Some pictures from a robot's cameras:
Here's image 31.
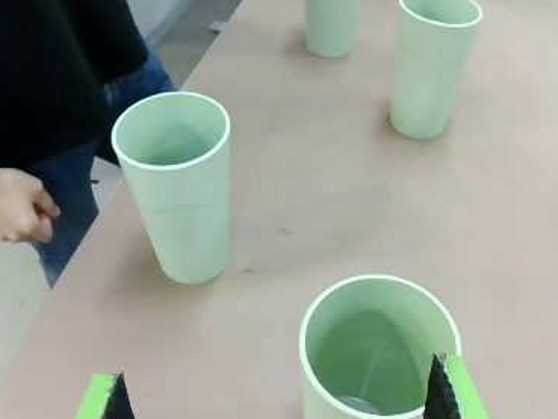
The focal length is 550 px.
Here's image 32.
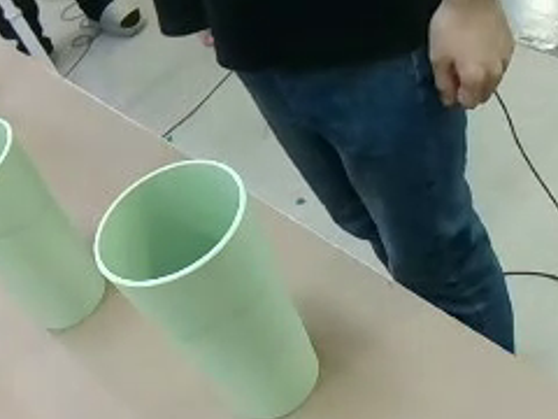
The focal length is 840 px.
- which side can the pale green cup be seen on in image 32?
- Left.
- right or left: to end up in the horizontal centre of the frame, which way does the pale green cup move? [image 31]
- Right.
